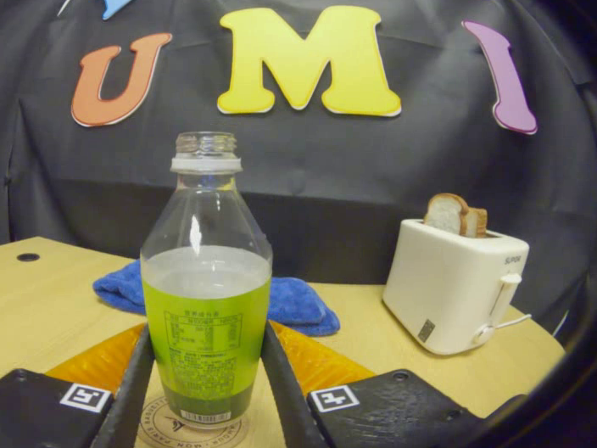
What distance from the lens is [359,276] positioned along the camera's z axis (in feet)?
1.742

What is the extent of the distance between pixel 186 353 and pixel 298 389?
0.175 ft

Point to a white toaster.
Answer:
[452, 284]

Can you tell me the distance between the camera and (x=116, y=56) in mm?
481

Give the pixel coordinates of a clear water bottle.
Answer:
[207, 301]

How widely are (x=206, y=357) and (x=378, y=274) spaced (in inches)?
18.84

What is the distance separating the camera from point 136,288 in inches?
12.46

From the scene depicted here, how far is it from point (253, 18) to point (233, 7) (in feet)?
0.270

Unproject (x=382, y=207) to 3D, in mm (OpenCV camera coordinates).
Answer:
(155, -31, 478)

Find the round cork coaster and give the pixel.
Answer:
(191,435)

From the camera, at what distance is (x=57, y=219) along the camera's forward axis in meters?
0.544

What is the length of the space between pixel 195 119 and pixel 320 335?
0.502m

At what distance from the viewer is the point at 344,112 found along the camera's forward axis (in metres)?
0.463

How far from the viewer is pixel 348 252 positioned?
510 mm

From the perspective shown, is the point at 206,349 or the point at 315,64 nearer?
the point at 206,349

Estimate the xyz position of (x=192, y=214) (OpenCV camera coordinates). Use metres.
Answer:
(-0.043, -0.004, 0.105)

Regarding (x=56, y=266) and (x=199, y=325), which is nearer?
(x=199, y=325)

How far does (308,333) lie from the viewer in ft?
1.127

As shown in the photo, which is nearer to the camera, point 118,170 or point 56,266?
point 56,266

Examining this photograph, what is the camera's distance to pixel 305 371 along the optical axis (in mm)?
97
